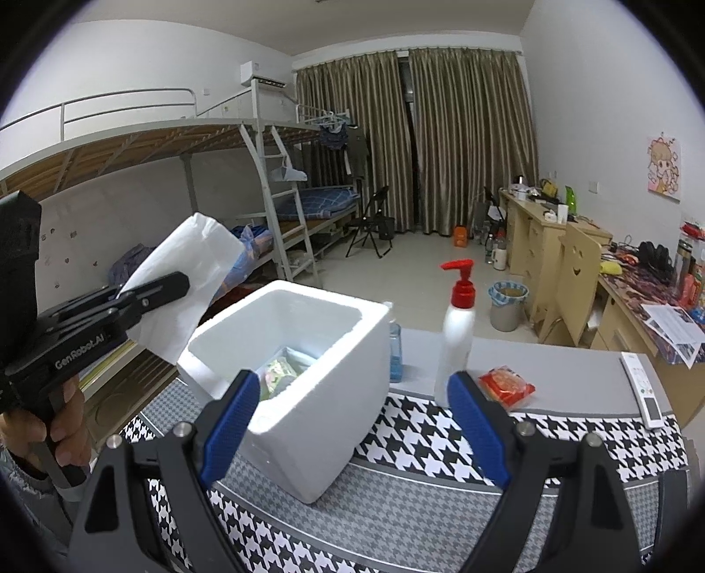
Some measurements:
Compute the norm of the vector from the green-patterned packet at <278, 375> to the box at <309, 432>.
5.5 in
the green-patterned packet at <278, 375> or the spot at <203, 209> nearer to camera
The green-patterned packet at <278, 375>
Which is nearest the camera out of the houndstooth cloth at <441, 441> and the towel at <198, 265>?
The towel
delta depth the spot at <357, 221> vs the spot at <398, 422>?
115.1 in
